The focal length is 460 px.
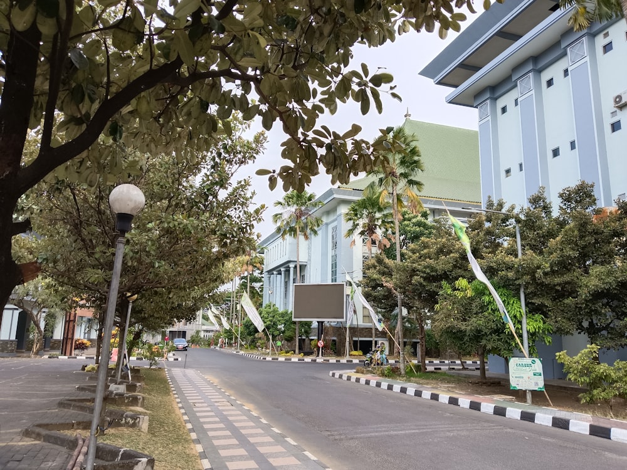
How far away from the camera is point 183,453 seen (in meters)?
6.20

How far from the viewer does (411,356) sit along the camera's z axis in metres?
37.7

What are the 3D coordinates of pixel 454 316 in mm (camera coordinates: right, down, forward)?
(4290, 2464, 14055)

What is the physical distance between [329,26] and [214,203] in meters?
5.41

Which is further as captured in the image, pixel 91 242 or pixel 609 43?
pixel 609 43

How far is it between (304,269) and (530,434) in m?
41.0

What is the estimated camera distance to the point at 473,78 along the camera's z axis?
23.2m

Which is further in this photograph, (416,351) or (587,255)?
(416,351)

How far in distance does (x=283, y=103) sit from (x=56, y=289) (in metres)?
9.38

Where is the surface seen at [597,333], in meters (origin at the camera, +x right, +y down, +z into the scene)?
(7.48, 2.59, 12.22)

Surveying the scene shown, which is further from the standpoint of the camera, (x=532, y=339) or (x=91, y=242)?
(x=532, y=339)

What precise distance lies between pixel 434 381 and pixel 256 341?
30190 millimetres

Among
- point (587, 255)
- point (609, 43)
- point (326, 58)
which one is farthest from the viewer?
point (609, 43)

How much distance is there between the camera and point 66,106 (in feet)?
9.27

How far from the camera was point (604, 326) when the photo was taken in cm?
1203

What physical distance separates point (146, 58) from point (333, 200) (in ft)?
122

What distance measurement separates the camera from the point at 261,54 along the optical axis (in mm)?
2459

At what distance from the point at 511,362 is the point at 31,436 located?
10457mm

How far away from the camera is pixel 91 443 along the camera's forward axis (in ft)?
13.2

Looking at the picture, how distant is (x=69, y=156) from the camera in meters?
2.56

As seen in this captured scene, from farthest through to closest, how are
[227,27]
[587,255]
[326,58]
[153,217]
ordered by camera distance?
[587,255], [153,217], [326,58], [227,27]

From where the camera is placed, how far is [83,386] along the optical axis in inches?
411

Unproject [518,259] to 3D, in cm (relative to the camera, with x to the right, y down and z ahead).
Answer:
(549, 65, 1241)
